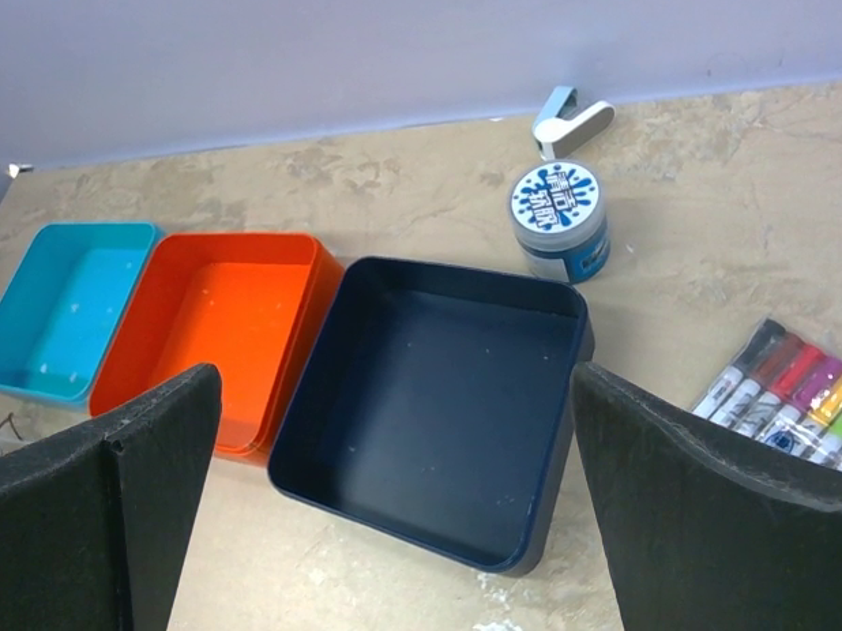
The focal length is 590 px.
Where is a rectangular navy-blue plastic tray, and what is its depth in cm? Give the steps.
Pixel: (424, 443)
Edges: (398, 537), (467, 269)
Size in pixels = sqrt((467 - 398)^2 + (537 - 269)^2) = 277 px
Physical size ≈ 19.4 cm
Distance = focal length * physical size / size in pixels = 590 * 19.4 / 277 = 41.3 cm
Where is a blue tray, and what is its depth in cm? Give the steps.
Pixel: (38, 352)
Edges: (21, 395), (99, 222)
Size in pixels = sqrt((99 - 21)^2 + (395 - 222)^2) = 190 px
Physical size ≈ 19.6 cm
Distance = focal length * physical size / size in pixels = 590 * 19.6 / 190 = 60.9 cm
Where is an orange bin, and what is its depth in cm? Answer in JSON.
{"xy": [235, 290], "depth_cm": 56.6}
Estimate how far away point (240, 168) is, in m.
0.646
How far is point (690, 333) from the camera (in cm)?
39.6
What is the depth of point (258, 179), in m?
0.628
